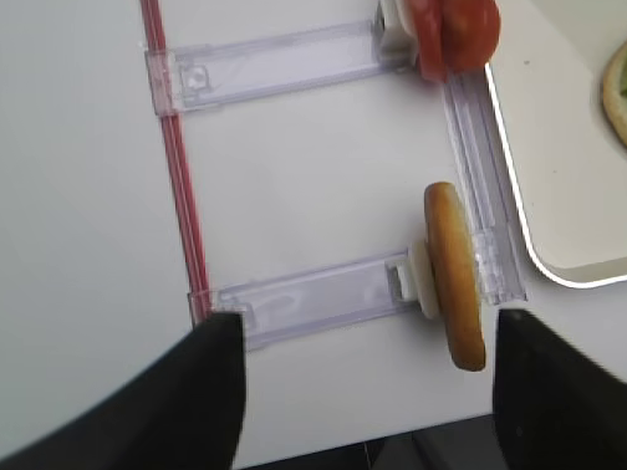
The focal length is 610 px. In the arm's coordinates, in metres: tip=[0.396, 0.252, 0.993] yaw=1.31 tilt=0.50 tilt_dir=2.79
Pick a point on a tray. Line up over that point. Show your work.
Tray: pixel (606, 216)
Where the gripper would land: (344, 311)
Offset right in the image ≈ 0.153 m
Offset up in the image ≈ 0.053 m
Image right, in the arm's axes = (cos(yaw), sin(yaw)) = (cos(1.31), sin(1.31)) = (0.258, 0.966)
Image up, in the arm's axes = (-sin(yaw), cos(yaw)) = (-0.966, 0.258)
Move = offset right × image right + offset up × image up = 0.153 × (0.258, 0.966) + 0.053 × (-0.966, 0.258) = (-0.012, 0.161) m
Target = tip + move = (0.396, 0.252) + (-0.012, 0.161) = (0.384, 0.413) m
Length of the move = √((-0.012)² + 0.161²) = 0.161 m
Lined up to begin with (within 0.02 m)? 0.161 ≥ 0.02, so no
